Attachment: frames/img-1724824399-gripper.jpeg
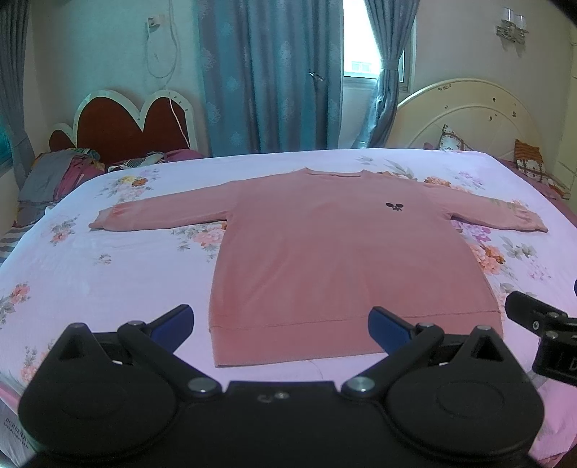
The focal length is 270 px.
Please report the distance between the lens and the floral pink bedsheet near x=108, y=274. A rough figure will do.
44 centimeters

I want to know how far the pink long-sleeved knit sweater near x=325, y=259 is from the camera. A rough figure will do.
46 centimeters

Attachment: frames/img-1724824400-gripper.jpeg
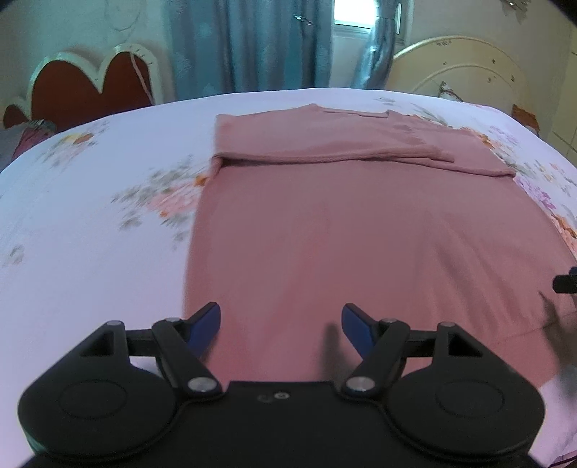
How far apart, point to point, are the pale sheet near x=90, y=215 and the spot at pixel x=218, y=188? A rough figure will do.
16 centimeters

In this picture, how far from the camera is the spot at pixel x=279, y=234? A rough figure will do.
23 centimeters

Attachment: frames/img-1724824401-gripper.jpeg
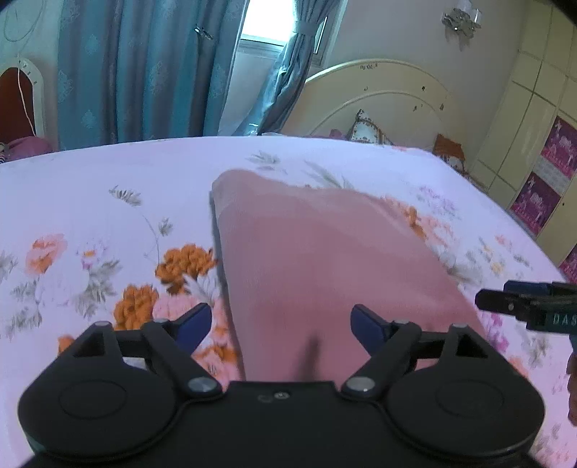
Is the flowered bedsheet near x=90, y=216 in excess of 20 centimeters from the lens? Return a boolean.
True

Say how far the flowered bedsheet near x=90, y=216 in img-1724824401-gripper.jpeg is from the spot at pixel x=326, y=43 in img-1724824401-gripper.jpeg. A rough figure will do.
145 centimeters

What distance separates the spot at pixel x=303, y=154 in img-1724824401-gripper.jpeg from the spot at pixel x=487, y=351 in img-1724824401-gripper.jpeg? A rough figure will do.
49 centimeters

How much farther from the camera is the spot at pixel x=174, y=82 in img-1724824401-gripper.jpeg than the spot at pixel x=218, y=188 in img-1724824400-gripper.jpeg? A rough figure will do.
68 centimeters

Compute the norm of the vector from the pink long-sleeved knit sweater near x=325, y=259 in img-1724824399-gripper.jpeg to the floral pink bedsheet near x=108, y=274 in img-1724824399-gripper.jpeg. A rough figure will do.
41 centimeters

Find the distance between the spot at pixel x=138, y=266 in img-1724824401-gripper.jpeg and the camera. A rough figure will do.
23 centimeters

